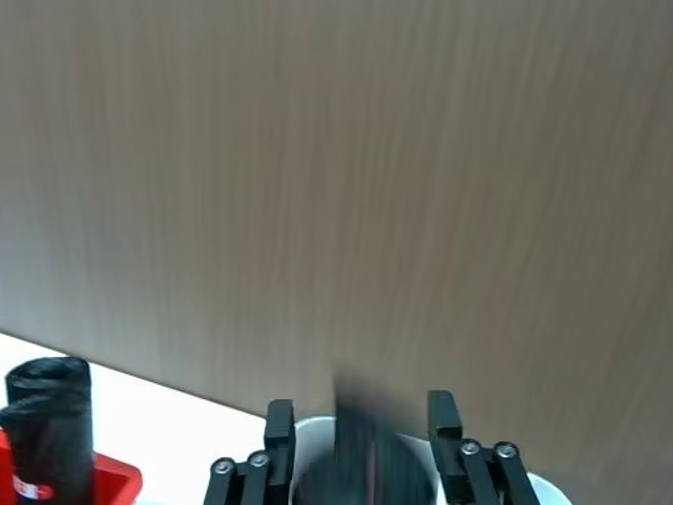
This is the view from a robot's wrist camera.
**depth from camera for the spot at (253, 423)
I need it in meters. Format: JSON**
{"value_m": 0.510}

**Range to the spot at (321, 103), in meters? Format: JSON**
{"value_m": 0.357}

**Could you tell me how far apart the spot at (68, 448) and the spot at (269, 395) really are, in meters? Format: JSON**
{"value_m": 0.207}

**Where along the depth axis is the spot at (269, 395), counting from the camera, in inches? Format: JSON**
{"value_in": 19.6}

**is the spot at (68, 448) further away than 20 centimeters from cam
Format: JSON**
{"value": true}

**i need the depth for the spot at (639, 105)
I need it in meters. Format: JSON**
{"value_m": 0.284}

